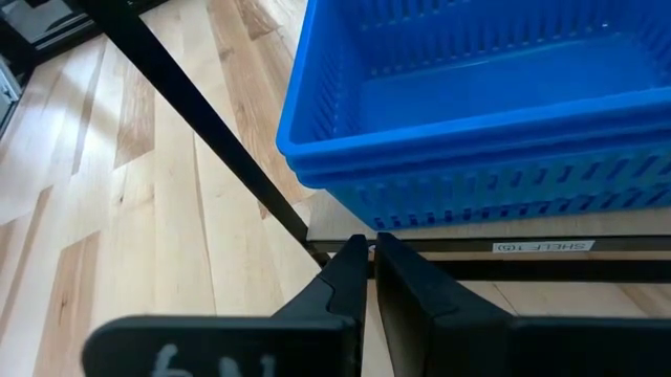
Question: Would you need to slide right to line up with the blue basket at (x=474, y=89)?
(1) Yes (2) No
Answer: (1) Yes

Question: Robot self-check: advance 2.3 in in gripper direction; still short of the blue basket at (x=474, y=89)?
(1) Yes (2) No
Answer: (1) Yes

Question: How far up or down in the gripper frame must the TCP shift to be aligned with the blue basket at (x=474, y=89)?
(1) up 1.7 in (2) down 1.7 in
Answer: (1) up 1.7 in

